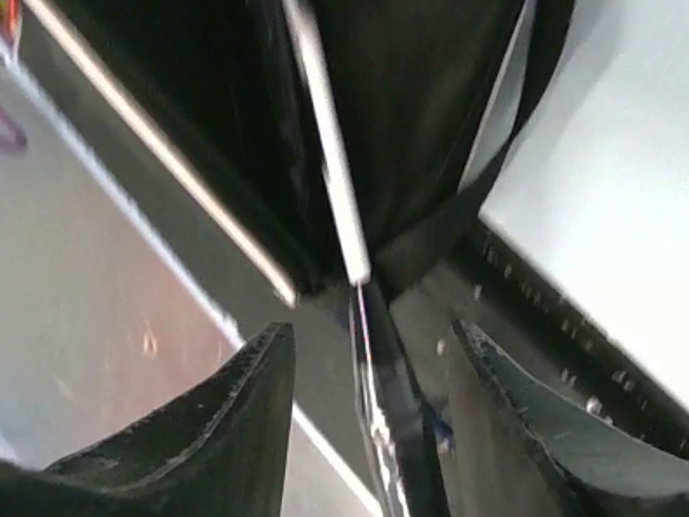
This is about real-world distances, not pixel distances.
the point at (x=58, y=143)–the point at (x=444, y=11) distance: 0.29 meters
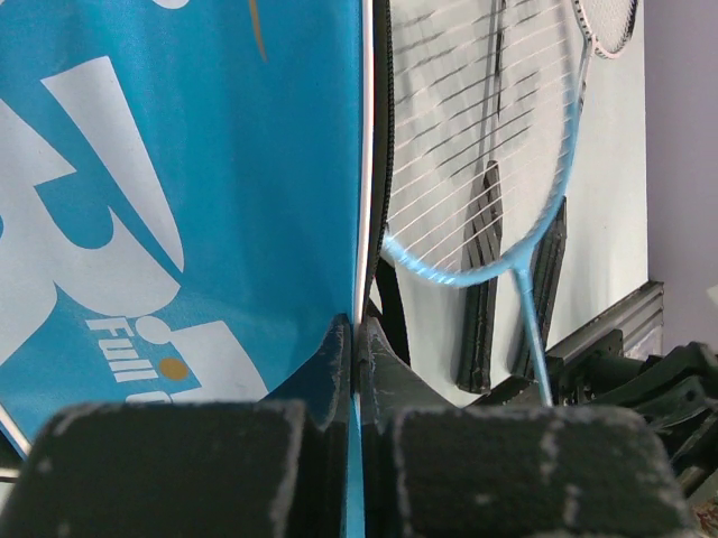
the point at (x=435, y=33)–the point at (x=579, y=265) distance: 0.35 meters
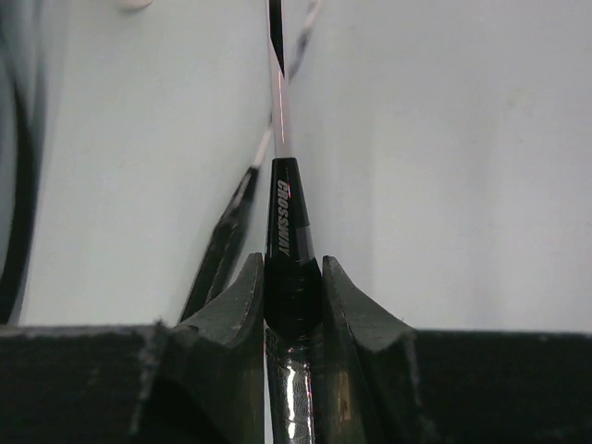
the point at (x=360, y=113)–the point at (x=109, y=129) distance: 0.23 meters
